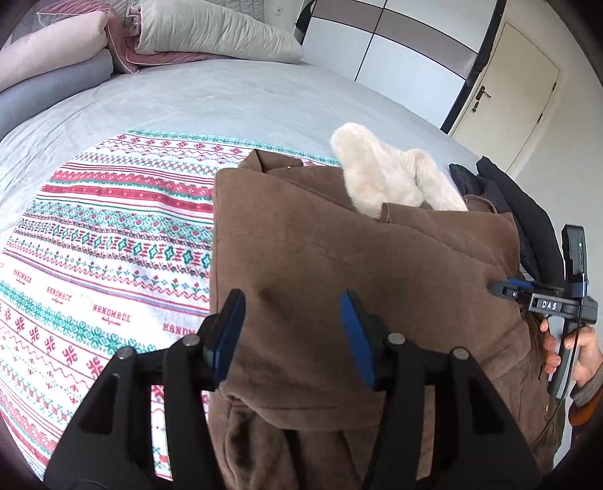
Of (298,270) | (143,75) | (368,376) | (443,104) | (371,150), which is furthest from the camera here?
(443,104)

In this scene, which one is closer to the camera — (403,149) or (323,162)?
(323,162)

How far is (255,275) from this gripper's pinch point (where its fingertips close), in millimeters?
31

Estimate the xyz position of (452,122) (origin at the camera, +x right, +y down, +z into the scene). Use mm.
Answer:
(1365, -995, 1422)

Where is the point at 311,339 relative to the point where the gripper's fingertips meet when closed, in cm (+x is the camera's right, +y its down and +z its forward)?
(1.2, 2.6, 0.1)

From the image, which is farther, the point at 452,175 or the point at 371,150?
the point at 452,175

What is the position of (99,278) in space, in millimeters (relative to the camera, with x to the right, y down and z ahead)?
(-167, 34, 147)

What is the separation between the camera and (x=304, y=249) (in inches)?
6.53

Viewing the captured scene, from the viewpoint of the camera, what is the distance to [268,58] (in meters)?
0.899

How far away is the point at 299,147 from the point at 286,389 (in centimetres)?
35.5

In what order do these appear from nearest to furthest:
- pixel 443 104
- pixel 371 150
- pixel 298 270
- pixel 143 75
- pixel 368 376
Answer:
pixel 368 376 < pixel 298 270 < pixel 371 150 < pixel 143 75 < pixel 443 104

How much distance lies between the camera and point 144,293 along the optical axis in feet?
0.501

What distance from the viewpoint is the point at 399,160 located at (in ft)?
1.128

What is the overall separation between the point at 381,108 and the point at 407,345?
3.473 feet

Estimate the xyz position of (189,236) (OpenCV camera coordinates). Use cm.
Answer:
(-9.4, -0.3, 19.9)

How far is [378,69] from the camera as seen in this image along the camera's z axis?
59.04 inches

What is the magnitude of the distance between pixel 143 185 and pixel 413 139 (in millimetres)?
808

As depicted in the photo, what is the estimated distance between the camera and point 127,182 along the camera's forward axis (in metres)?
0.218

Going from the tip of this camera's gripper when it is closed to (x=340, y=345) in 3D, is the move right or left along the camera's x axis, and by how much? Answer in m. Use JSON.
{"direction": "right", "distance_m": 0.031}

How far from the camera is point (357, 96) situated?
2.786ft

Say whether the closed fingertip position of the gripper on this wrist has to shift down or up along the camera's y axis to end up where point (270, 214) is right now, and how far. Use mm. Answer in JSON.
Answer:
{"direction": "up", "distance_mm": 54}

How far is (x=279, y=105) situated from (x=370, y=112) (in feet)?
1.333

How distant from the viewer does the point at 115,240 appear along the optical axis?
17.1cm

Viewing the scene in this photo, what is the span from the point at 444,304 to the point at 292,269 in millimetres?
150

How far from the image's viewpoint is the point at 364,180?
26.7 cm

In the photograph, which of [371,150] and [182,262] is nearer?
[182,262]

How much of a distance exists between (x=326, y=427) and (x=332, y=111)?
26.56 inches
